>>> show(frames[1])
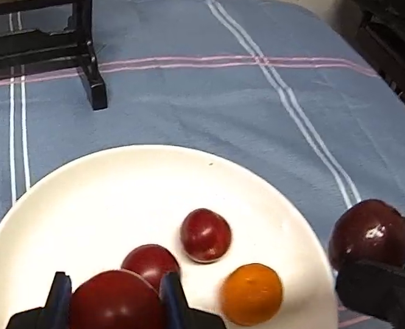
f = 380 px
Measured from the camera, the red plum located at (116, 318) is 10.0 cm away.
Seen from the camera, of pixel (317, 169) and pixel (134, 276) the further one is pixel (317, 169).
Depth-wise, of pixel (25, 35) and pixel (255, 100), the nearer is pixel (25, 35).
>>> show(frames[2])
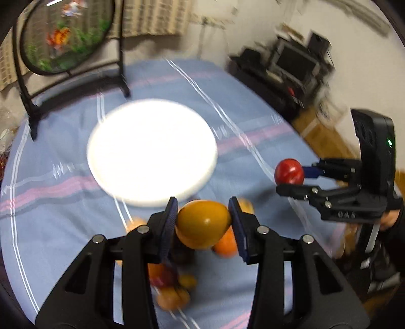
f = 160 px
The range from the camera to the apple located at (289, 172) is 16.4 cm.
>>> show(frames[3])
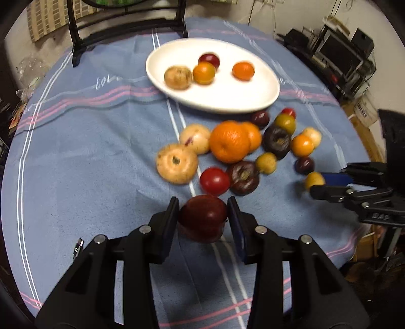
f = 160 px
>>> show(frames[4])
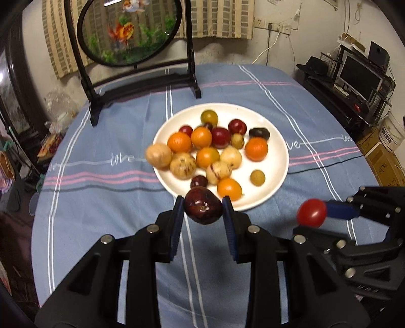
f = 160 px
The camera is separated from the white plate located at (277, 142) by 28.9 cm.
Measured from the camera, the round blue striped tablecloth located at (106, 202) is 23.7 cm away.
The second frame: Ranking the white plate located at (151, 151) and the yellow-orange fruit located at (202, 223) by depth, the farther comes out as the white plate.
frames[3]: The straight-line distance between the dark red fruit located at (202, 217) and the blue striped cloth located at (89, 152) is 17.4 cm.
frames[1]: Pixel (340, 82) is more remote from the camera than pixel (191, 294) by 22.7 cm.
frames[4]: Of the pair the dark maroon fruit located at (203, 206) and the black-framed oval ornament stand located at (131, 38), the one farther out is the black-framed oval ornament stand.
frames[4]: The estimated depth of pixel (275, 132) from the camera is 29.8 cm.
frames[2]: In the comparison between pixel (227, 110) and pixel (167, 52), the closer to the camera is pixel (227, 110).
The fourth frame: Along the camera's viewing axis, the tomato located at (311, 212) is 10.3 cm out.
